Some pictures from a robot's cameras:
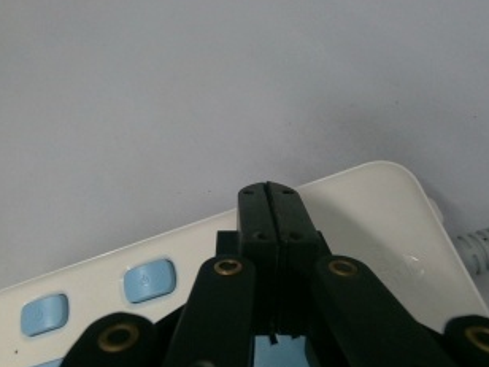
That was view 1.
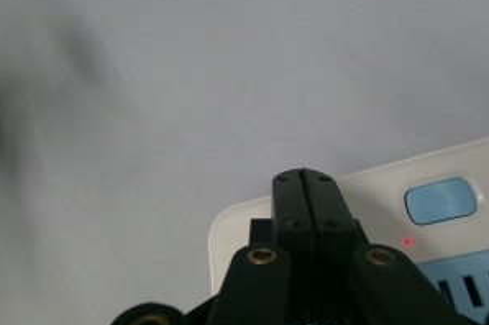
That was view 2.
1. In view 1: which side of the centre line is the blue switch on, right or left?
Left.
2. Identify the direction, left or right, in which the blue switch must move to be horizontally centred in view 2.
Left.
